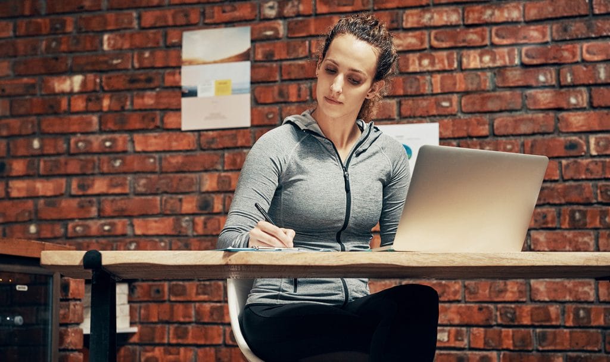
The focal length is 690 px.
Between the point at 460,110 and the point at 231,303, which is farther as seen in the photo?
the point at 460,110

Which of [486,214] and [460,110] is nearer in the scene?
[486,214]

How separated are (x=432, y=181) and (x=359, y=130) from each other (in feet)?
2.33

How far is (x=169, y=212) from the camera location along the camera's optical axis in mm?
2850

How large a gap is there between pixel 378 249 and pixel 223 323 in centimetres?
163

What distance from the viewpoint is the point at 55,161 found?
295 centimetres

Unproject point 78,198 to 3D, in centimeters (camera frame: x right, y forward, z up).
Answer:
(-96, 292, -8)

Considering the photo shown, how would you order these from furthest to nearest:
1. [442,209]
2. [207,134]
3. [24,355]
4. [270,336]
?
[207,134], [24,355], [270,336], [442,209]

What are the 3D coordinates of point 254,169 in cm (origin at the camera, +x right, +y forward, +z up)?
(-12, 163, 3)

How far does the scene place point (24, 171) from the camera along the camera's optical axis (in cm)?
297

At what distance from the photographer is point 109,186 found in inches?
114

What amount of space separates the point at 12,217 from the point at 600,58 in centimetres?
248

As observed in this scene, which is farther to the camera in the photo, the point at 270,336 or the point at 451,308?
the point at 451,308

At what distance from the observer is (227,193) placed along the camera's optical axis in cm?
282

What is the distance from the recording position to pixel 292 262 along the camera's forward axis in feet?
3.56

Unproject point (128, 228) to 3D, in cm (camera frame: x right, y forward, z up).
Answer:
(-74, 288, -20)

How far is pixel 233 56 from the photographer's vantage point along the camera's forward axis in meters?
2.87

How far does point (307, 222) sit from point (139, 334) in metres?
1.42

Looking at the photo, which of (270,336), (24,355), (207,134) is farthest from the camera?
(207,134)

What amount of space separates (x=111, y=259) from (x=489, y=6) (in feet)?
6.80

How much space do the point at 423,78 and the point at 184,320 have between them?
136 cm

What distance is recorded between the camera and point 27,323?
2436mm

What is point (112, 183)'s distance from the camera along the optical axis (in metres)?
2.90
